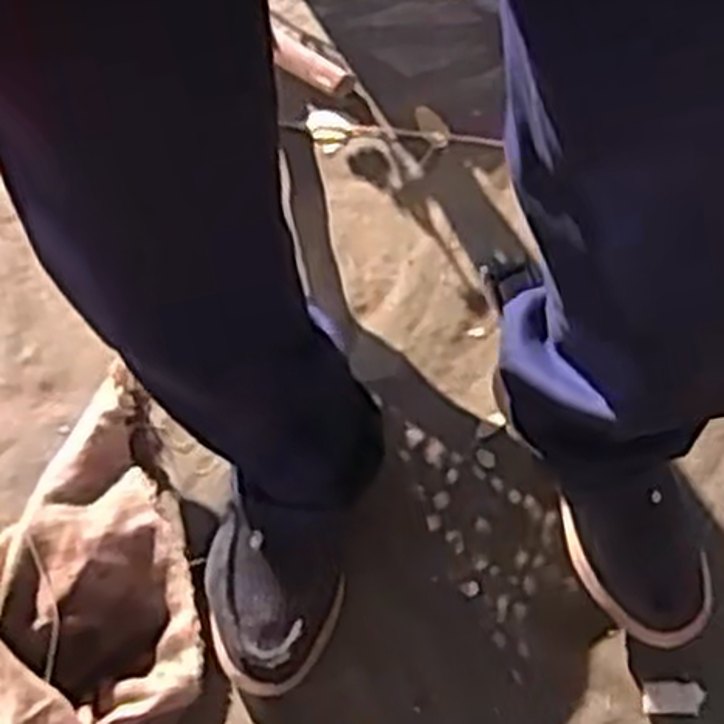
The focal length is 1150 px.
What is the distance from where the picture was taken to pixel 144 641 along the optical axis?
3.071 feet

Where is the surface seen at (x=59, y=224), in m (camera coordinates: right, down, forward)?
(-0.143, -0.065, 0.578)

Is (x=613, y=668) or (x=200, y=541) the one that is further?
(x=200, y=541)

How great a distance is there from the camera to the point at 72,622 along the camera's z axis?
2.981 feet

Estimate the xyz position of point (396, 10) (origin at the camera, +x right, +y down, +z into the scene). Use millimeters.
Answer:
(40, -377, 1267)

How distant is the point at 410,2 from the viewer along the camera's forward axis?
49.99 inches

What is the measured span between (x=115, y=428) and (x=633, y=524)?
45.0 centimetres

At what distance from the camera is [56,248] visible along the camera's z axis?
1.930 ft

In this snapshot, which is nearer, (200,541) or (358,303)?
(200,541)

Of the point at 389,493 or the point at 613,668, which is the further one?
the point at 389,493

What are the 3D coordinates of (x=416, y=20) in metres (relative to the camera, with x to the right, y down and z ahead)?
(0.061, -0.363, 1.258)

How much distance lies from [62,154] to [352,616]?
482mm

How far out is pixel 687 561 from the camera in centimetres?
85.1

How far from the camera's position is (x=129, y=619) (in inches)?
36.81

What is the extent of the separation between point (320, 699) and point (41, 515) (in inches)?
10.43

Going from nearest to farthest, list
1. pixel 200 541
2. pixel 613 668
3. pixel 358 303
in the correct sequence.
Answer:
pixel 613 668, pixel 200 541, pixel 358 303

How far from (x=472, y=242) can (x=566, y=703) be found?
45.3cm

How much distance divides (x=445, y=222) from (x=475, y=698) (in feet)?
1.541

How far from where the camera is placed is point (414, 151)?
118.3 cm

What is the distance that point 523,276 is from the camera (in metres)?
1.063

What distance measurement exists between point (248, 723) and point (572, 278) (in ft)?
1.585

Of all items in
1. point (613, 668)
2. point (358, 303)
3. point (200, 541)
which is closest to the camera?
point (613, 668)

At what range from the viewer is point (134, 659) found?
929 mm
